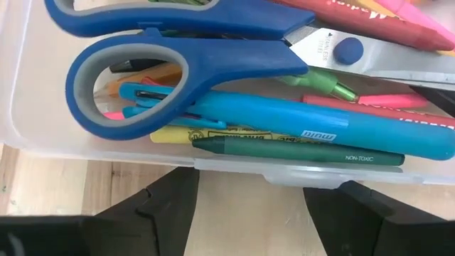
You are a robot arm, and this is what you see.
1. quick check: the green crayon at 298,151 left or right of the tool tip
right
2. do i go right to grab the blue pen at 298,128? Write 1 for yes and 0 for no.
1
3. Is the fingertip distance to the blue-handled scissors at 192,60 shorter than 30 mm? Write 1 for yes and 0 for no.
0
